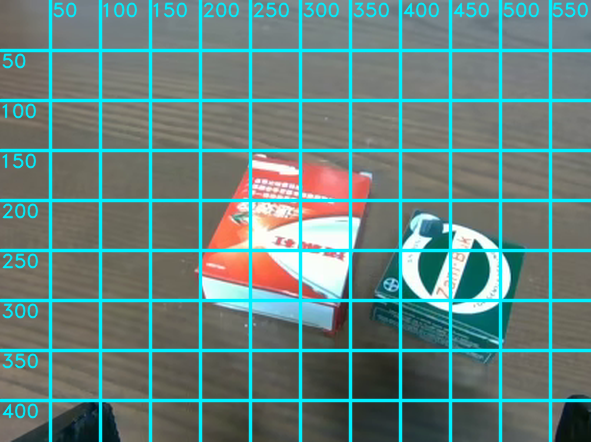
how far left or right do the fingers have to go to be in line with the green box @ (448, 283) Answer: Right by 59 mm
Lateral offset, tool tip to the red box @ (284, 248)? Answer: Left by 21 mm
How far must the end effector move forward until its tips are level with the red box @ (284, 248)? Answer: 138 mm
